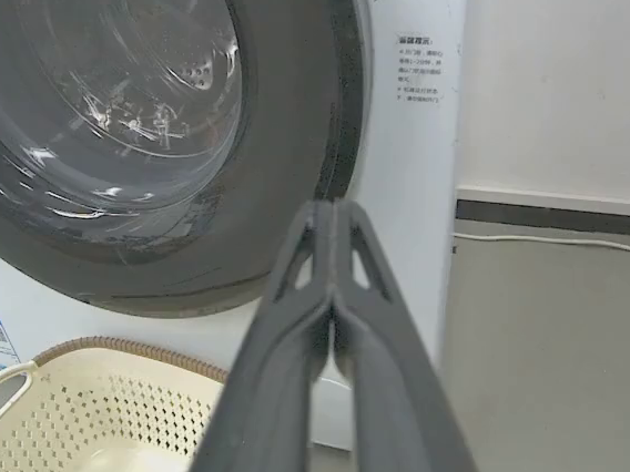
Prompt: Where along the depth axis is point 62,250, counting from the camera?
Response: About 52.1 cm.

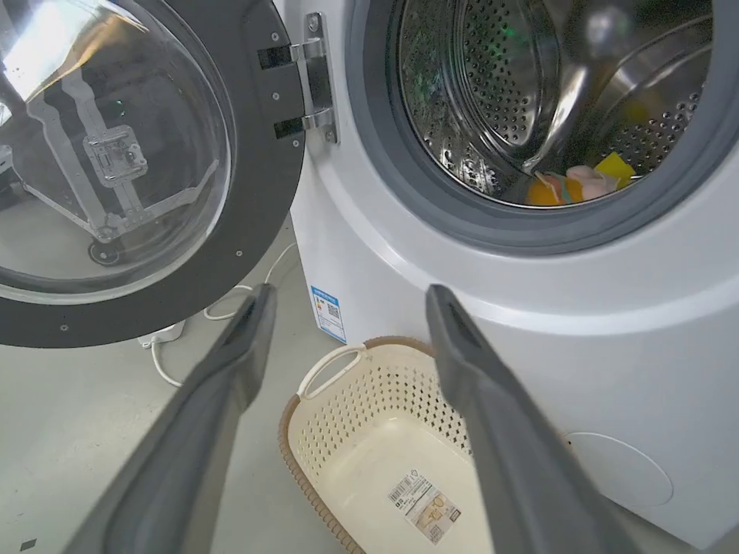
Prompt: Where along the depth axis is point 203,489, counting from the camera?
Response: About 6.1 cm.

